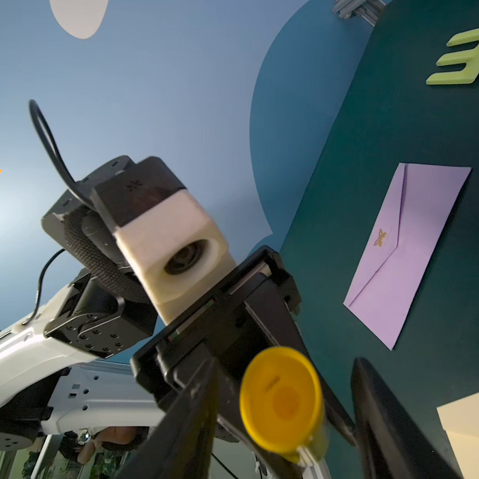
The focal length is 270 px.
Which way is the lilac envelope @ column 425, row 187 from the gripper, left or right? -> right
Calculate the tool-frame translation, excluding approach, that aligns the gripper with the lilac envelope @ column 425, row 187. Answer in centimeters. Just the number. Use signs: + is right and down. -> [18.7, 3.0]
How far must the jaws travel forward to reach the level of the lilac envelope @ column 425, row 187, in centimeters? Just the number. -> 27.7
